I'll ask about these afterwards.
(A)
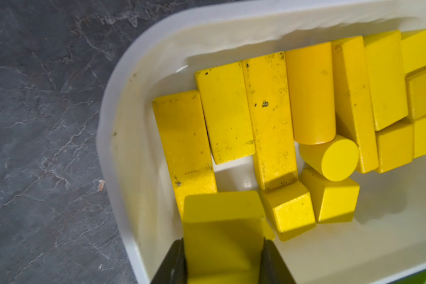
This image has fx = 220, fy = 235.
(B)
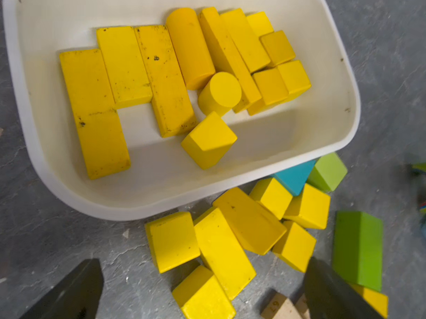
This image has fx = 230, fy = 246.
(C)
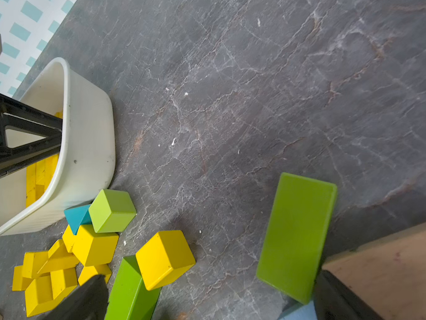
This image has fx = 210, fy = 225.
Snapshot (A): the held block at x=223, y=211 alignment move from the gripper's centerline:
Right: 0.0 inches, up: 1.0 inches.
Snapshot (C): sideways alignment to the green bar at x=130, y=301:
Left: 2.5 inches.
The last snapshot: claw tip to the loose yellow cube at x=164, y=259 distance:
2.6 inches.
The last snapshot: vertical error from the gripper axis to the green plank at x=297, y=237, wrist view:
Up: 0.4 inches.
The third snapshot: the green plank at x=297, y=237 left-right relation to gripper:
Right.
